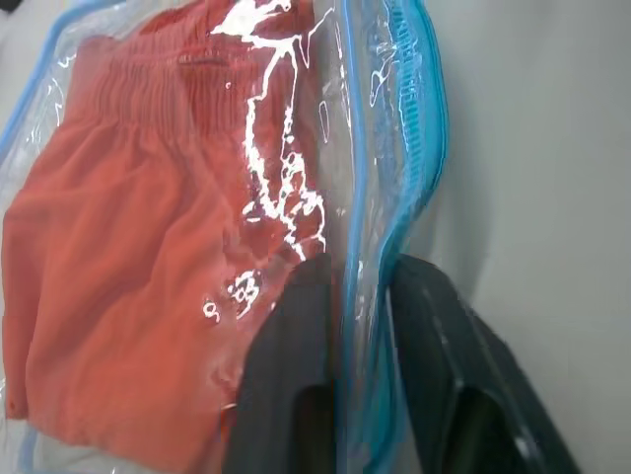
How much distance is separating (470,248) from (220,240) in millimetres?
77

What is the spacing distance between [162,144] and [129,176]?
0.018m

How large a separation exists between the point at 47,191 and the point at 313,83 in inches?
4.70

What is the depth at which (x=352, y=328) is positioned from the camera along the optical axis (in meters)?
0.086

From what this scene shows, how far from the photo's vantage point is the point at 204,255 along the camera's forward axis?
0.398ft

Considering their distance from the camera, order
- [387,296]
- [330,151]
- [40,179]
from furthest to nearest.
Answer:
[40,179]
[330,151]
[387,296]

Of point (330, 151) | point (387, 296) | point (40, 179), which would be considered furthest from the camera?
point (40, 179)

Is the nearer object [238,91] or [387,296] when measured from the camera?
[387,296]

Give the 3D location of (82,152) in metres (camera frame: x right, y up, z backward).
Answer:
(-0.096, 0.035, -0.158)

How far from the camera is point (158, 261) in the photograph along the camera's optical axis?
130mm

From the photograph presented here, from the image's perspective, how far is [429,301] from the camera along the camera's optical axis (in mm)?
70

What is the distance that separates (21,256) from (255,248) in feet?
0.357

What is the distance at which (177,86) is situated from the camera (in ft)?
0.491

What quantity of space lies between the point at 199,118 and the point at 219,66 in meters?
0.021

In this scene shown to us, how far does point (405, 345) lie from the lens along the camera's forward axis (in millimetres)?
77

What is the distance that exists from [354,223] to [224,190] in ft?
0.163

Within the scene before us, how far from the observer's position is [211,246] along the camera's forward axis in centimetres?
12.1

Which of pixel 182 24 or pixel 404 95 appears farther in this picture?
pixel 182 24

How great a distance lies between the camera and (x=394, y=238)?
0.324 feet

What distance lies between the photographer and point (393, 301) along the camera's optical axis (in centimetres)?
8.1

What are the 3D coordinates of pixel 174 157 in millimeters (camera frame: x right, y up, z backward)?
(-52, 30, -144)

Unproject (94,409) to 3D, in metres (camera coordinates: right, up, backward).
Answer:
(-0.068, -0.052, -0.117)

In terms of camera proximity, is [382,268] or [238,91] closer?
[382,268]
